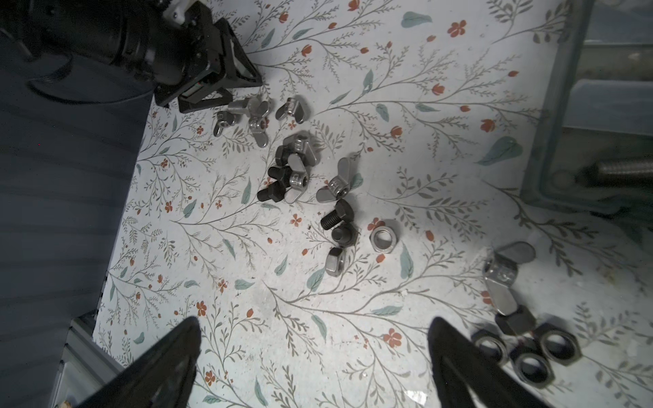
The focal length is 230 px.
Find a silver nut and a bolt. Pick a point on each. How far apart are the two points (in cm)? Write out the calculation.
Silver nut: at (382, 237), depth ≈ 22.6 cm
Bolt: at (343, 213), depth ≈ 22.5 cm
Gap across the image ≈ 4.4 cm
Depth gap = 22.6 - 22.5 = 0.1 cm
Straight-line distance = sqrt(gap across the image^2 + depth gap^2) = sqrt(4.4^2 + 0.1^2) = 4.4 cm
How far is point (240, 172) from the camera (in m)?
0.32
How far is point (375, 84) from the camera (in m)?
0.26
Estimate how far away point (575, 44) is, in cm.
15.0
